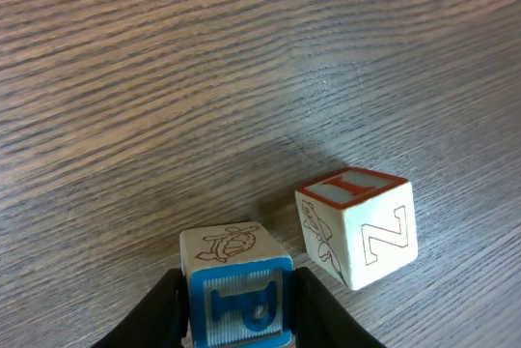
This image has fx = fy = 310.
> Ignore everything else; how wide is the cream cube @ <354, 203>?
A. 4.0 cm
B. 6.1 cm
A
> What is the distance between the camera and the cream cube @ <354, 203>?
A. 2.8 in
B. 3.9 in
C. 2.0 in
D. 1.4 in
B
